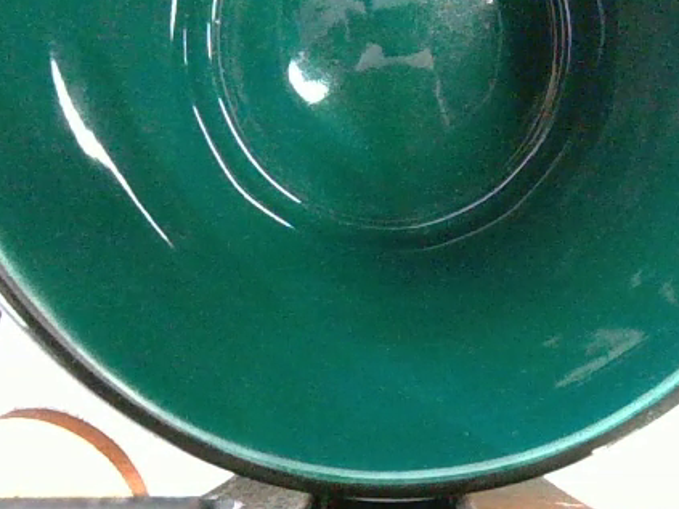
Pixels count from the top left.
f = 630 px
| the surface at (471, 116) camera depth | 14.8cm |
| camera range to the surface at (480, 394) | 8.9cm |
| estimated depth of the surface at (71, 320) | 8.1cm |
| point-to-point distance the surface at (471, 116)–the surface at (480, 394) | 8.0cm |
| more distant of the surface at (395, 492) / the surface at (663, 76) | The surface at (663, 76) |
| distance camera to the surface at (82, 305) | 8.5cm |
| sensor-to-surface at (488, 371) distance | 9.3cm |
